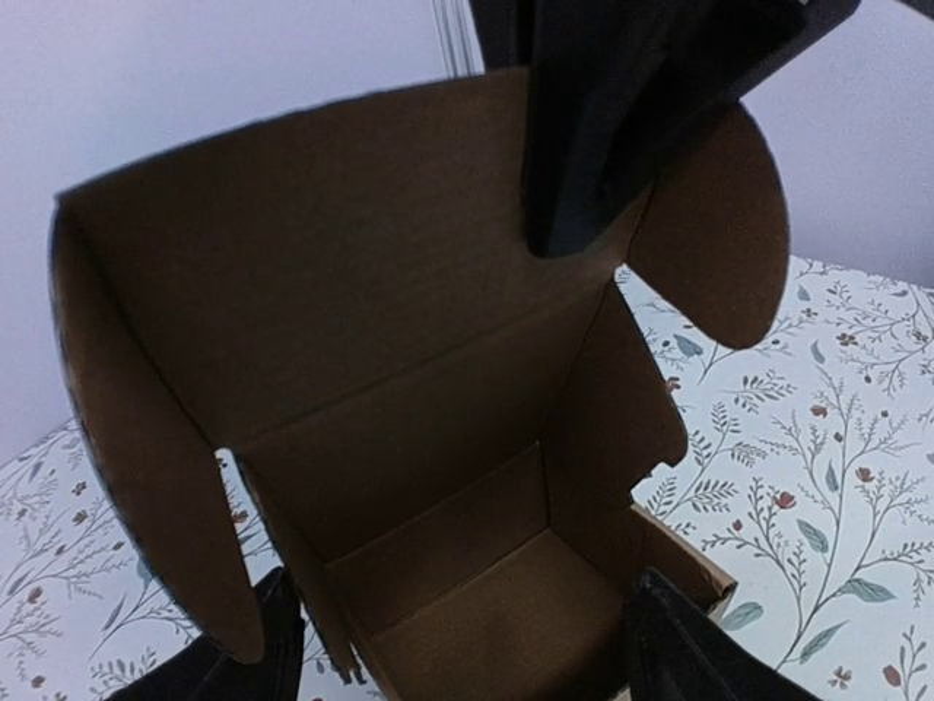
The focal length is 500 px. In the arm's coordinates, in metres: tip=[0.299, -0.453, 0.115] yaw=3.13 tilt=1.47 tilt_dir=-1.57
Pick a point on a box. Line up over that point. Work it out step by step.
Box: pixel (310, 292)
Going straight down, the gripper lands at: (464, 600)
Offset right in the image ≈ -0.012 m
Offset up in the image ≈ 0.009 m
Image right, in the arm's axes = (cos(yaw), sin(yaw)) = (cos(3.13), sin(3.13)) = (-1.000, 0.012)
Image up, in the arm's axes = (-sin(yaw), cos(yaw)) = (-0.012, -1.000)
Move = offset right · image right + offset up · image up = -0.012 · (-1.000, 0.012) + 0.009 · (-0.012, -1.000) = (0.012, -0.009) m
New position = tip + move = (0.299, -0.453) + (0.012, -0.009) = (0.311, -0.462) m
Length of the move = √(0.012² + (-0.009)²) = 0.015 m
Lined up before moving (within 0.02 m)? 0.015 < 0.02, so yes
